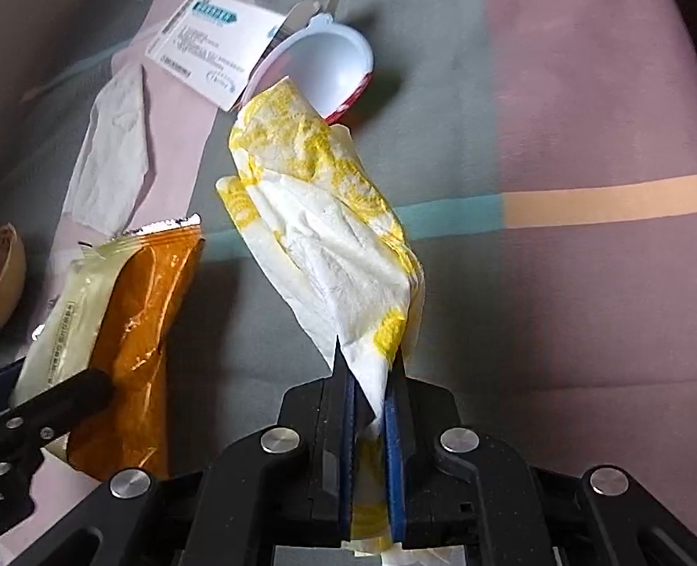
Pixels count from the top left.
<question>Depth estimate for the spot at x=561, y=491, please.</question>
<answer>Roughly 7.5 cm</answer>
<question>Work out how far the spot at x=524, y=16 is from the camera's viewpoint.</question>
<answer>Roughly 19.3 cm</answer>
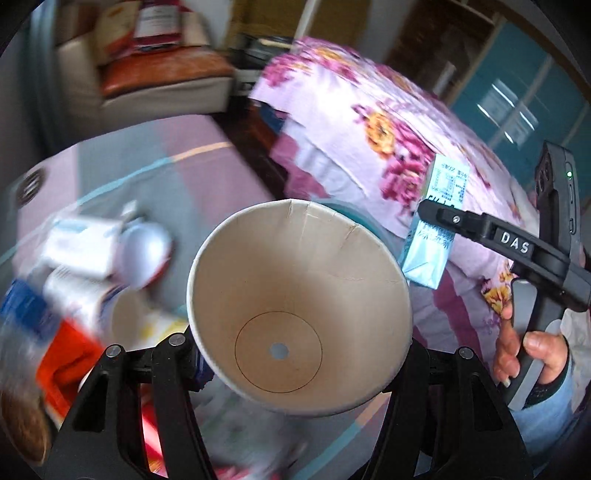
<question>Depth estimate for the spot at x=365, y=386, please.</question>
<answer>Roughly 6.3 cm</answer>
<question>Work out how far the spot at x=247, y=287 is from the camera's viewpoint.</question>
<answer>Roughly 10.1 cm</answer>
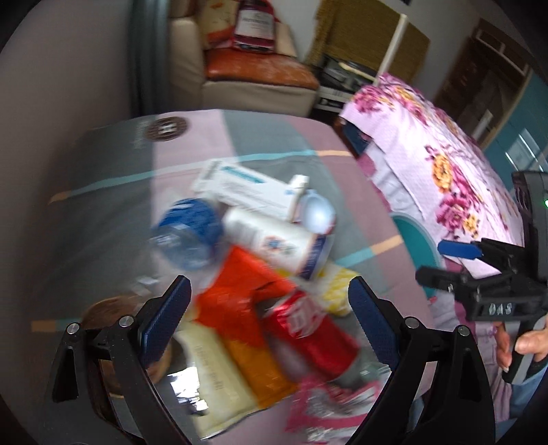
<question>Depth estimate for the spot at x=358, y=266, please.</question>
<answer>Roughly 27.0 cm</answer>
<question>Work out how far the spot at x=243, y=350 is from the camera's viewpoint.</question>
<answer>Roughly 16.9 cm</answer>
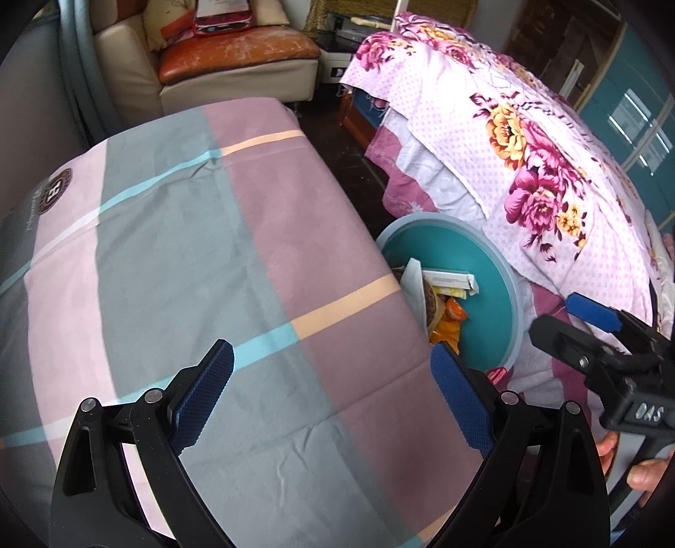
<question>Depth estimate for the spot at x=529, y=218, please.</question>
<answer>Roughly 32.3 cm</answer>
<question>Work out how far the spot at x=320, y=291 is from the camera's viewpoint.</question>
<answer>Roughly 19.5 cm</answer>
